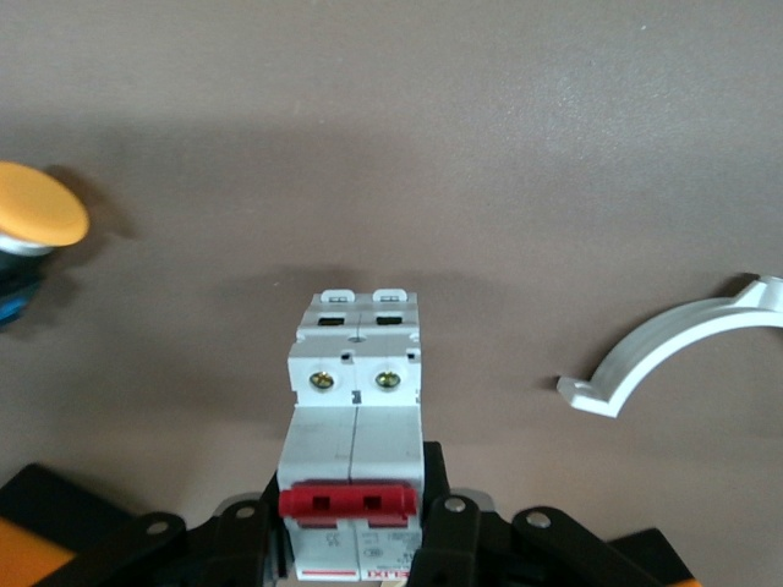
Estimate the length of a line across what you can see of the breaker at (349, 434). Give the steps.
Actual size ≈ 3.6 cm
Opposite edges: (287, 436), (421, 433)
Size in pixels = √((421 - 287)² + (436 - 433)²) = 134 px
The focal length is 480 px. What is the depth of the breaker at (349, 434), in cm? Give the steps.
Distance = focal length · actual size / size in pixels = 480 · 3.6 / 134 = 12.9 cm
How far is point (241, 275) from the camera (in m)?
0.203
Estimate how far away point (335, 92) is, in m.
0.181
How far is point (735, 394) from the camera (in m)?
0.224
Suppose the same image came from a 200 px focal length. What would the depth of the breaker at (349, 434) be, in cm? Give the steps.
Distance = focal length · actual size / size in pixels = 200 · 3.6 / 134 = 5.4 cm
